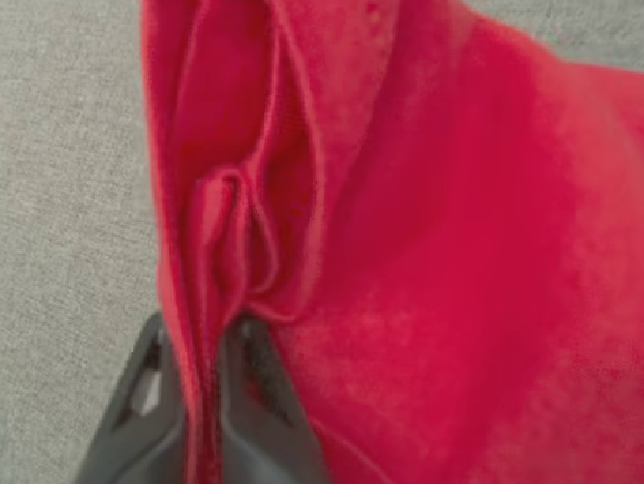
Point (632, 23) — depth? -> Point (632, 23) is at a depth of 0.17 meters.
Give the depth of point (110, 207) relative to the camera. -> The distance from the camera to point (110, 207) is 0.22 meters.
Estimate how far from the lens point (14, 409) is. -> Point (14, 409) is at a depth of 0.21 meters.
More than 0.1 meters between the camera and point (21, 466)? -> yes
